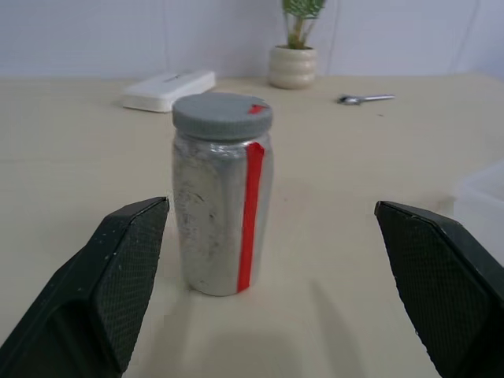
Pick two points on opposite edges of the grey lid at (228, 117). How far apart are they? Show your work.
Real span ≈ 4.6 cm
Edges: (172, 117), (272, 117)
Span in pixels = 272 - 172 = 100 px
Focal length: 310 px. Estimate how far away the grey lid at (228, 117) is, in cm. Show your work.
Depth = focal length · real span / span in pixels = 310 · 4.6 / 100 = 14.3 cm
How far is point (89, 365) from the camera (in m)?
0.06
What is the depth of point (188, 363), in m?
0.15
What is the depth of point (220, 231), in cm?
16.1
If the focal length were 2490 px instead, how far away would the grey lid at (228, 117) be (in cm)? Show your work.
Depth = focal length · real span / span in pixels = 2490 · 4.6 / 100 = 114.5 cm
